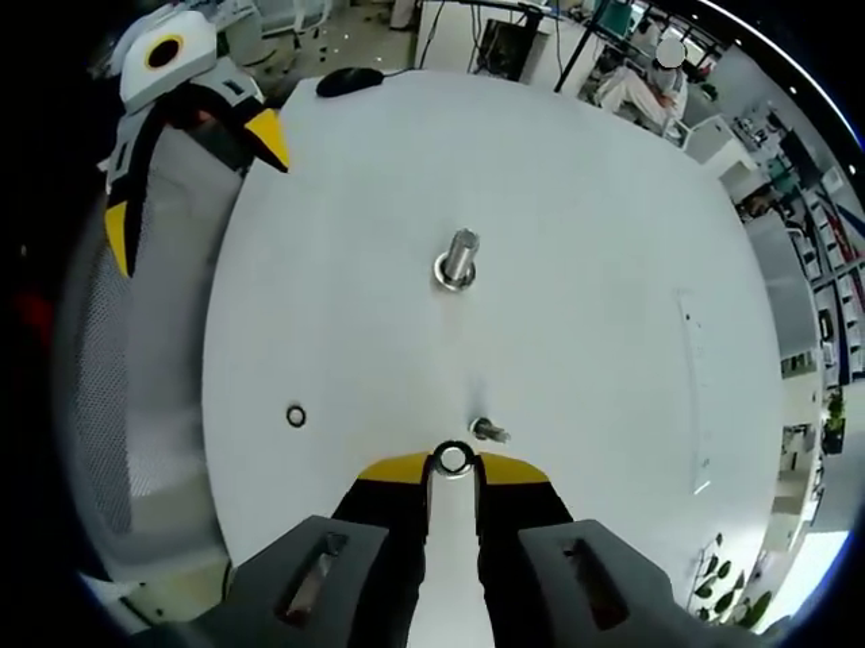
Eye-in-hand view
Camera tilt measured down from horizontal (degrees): 74
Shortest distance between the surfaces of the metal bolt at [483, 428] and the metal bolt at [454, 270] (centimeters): 10
